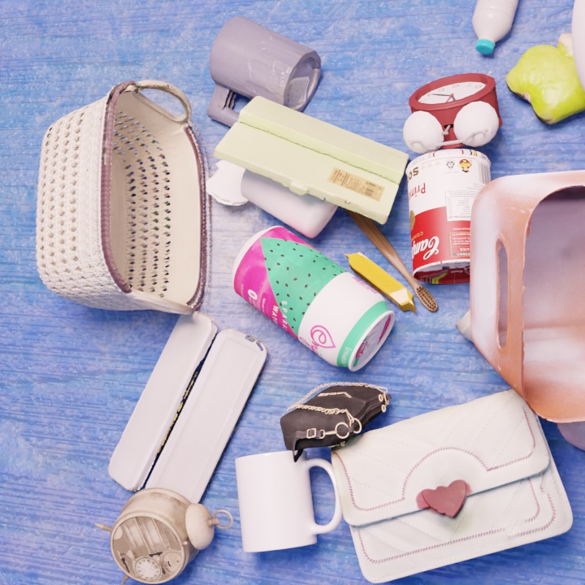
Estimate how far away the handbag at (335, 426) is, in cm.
73.1
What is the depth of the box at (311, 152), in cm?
78.0
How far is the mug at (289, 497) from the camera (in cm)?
74.3
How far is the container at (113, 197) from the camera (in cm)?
82.1
